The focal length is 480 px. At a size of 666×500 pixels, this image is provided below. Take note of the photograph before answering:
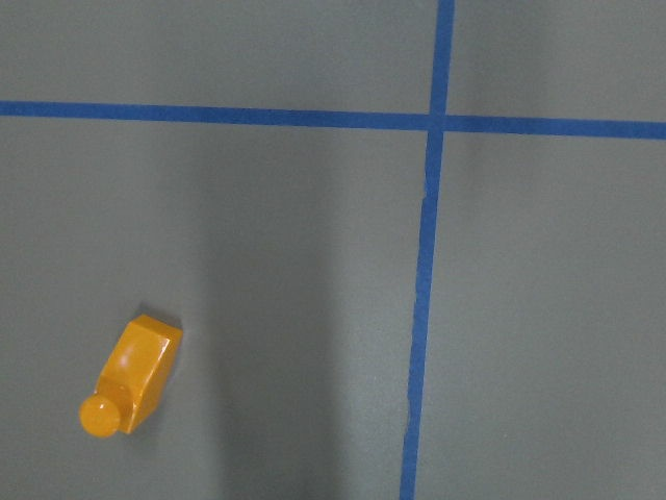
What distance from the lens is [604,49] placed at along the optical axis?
0.919 feet

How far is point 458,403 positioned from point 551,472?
0.077 m

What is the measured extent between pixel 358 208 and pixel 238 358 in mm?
132

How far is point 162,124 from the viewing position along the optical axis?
315 millimetres

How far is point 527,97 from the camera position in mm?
288

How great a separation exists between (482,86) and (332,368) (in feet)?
0.666

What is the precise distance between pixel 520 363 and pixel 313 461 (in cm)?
15.6

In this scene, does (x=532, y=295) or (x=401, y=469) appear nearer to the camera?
(x=532, y=295)

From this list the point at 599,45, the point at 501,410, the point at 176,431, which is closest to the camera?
the point at 599,45

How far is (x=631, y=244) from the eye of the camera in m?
0.294

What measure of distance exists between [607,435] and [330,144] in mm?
260

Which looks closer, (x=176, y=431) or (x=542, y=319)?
(x=542, y=319)

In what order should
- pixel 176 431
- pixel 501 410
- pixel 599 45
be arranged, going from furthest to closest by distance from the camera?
pixel 176 431 > pixel 501 410 > pixel 599 45

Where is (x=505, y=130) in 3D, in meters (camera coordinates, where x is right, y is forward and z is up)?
(0.104, 0.292, 0.071)

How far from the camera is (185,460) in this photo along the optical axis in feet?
1.137

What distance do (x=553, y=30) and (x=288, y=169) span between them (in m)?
0.178

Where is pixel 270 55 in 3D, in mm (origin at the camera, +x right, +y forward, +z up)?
(-40, 301, 120)

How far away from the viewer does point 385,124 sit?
29.9 cm

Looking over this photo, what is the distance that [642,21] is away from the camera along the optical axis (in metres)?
0.276

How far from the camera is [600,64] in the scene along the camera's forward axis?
0.281m

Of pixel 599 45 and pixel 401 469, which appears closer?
pixel 599 45

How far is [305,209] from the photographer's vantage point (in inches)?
12.30

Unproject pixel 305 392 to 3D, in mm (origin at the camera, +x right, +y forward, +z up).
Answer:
(-20, 330, -98)
